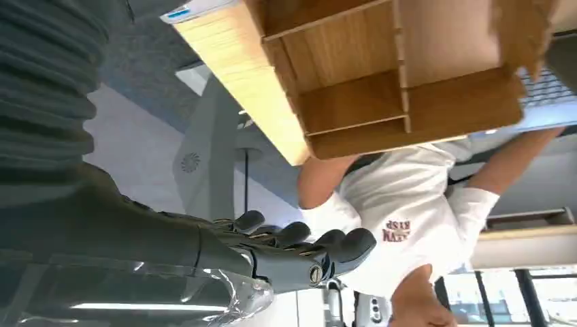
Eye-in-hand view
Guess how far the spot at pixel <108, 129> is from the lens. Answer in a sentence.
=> The depth is 1.96 meters.
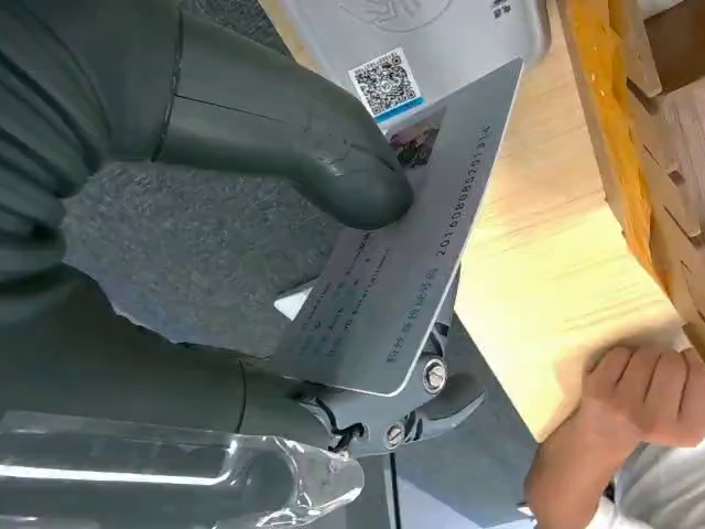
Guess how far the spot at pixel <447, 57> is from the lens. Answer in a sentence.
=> The depth is 0.19 meters.
